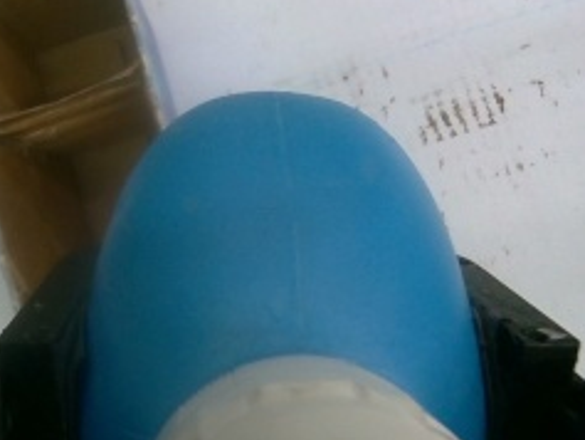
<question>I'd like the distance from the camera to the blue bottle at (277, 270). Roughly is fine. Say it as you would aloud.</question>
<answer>seventy-six millimetres</answer>
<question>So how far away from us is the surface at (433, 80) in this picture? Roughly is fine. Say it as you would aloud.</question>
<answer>four hundred fifty-nine millimetres</answer>
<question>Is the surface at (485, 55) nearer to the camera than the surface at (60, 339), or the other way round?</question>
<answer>the surface at (60, 339)</answer>
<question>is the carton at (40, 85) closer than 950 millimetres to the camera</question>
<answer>yes</answer>
